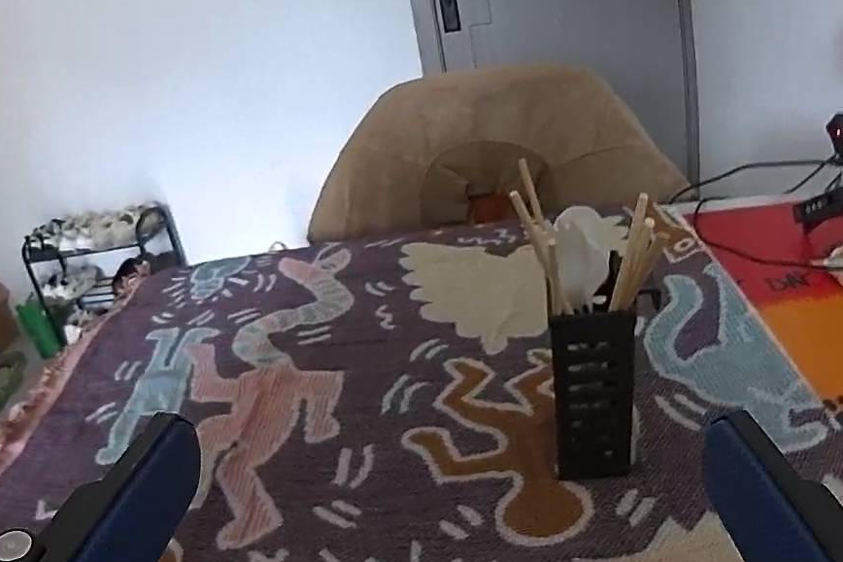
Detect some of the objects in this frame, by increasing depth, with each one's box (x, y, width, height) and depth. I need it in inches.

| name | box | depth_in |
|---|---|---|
| black utensil holder | [549, 309, 87, 171] | 12.2 |
| brown chair | [308, 64, 380, 179] | 35.9 |

